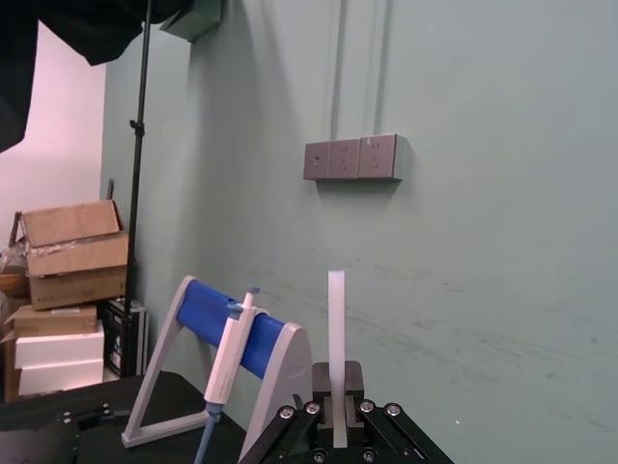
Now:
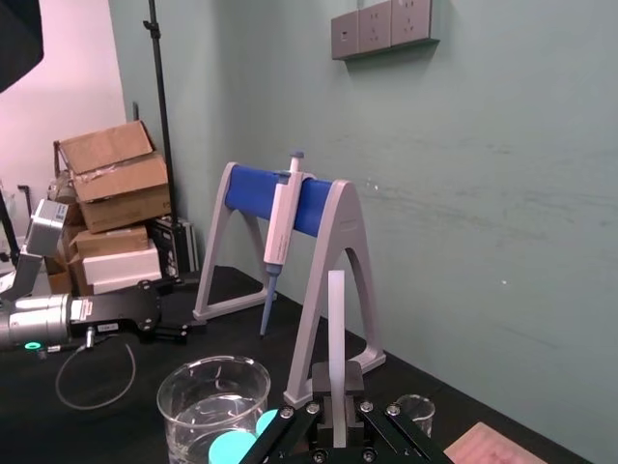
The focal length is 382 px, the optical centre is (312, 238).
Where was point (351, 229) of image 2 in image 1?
[298, 375]
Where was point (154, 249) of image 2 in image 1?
[100, 333]
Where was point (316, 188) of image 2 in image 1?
[267, 327]
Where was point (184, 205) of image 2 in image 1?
[143, 287]
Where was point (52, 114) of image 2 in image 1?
[23, 181]
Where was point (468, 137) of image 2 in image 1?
[425, 271]
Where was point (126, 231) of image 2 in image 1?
[73, 311]
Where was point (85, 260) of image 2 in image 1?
[19, 340]
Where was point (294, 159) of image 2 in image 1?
[248, 294]
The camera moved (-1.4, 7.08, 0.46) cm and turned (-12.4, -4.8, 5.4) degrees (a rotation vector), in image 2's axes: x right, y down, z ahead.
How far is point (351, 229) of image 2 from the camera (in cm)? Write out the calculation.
Match in image 1: (298, 375)
Lens distortion: small
Corrected for the turn = (298, 375) rotated by (12.4, 4.8, -5.4) degrees = (339, 287)
Disparity in y = 287 - 229 = 58 px
Pixels from centre = 287 - 238 = 49 px
Depth = (focal length * move down - pixels from centre * move ahead) / disparity = (382 * 7.08 - 49 * 0.46) / 58 = (2704.56 - 22.54) / 58 = 2682.02 / 58 = 46.2 cm
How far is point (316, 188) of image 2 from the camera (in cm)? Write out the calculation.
Match in image 1: (267, 327)
Lens distortion: small
Corrected for the turn = (267, 327) rotated by (12.4, 4.8, -5.4) degrees = (305, 245)
Disparity in y = 245 - 188 = 57 px
Pixels from centre = 245 - 238 = 7 px
Depth = (focal length * move down - pixels from centre * move ahead) / disparity = (382 * 7.08 - 7 * 0.46) / 57 = (2704.56 - 3.22) / 57 = 2701.34 / 57 = 47.4 cm
